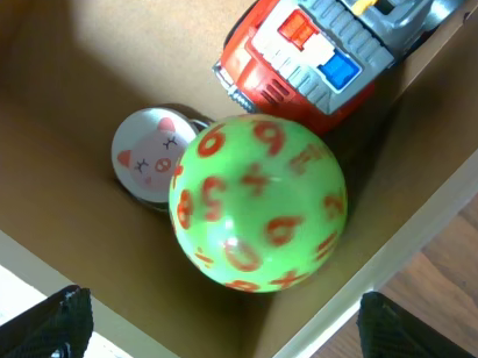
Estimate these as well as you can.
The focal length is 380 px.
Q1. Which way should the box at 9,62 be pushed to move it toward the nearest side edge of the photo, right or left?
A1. left

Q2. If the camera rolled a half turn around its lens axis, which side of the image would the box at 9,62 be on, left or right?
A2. right

